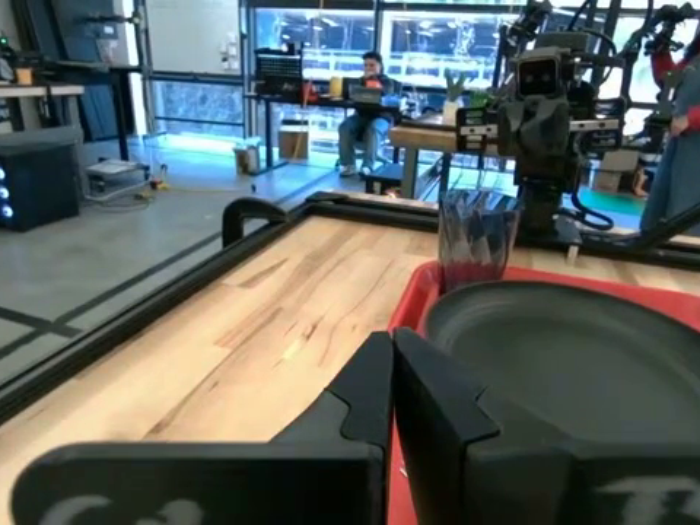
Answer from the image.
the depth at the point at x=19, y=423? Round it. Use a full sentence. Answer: From where the picture was taken, the point at x=19, y=423 is about 32 cm away.
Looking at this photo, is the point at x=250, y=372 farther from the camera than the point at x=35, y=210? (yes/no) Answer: No
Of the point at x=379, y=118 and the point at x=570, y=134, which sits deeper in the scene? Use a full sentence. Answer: Of the point at x=379, y=118 and the point at x=570, y=134, the more remote from the camera is the point at x=379, y=118.
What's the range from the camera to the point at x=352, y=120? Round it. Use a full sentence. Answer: In this image, the depth of the point at x=352, y=120 is roughly 400 cm.
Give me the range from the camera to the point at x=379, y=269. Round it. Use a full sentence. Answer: Along the camera's viewing axis, the point at x=379, y=269 is 61 cm out.
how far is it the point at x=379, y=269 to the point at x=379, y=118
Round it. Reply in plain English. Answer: Straight-line distance, the point at x=379, y=269 to the point at x=379, y=118: 348 cm.
